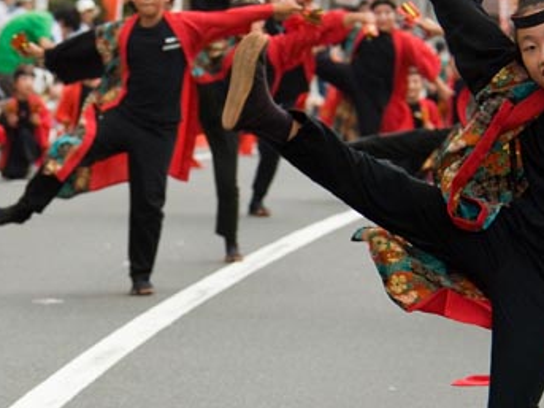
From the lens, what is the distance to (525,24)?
6.64 metres

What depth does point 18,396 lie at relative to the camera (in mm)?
9846

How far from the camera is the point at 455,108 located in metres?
18.5

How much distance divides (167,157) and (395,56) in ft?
24.5

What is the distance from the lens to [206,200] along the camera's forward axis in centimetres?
2115

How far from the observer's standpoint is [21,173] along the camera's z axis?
2371 centimetres

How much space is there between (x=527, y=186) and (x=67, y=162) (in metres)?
7.80

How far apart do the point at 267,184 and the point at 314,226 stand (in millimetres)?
1246

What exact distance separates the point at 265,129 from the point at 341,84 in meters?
14.6

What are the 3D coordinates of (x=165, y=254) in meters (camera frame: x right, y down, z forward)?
(-0.68, 0.33, 16.00)

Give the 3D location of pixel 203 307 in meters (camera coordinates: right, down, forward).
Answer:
(-0.36, 0.54, 13.11)

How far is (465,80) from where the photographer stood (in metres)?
7.03

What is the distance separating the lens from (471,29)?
689cm

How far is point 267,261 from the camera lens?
1574 cm

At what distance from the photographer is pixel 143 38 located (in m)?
14.3

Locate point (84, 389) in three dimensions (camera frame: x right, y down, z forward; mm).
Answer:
(-757, 752, 10065)
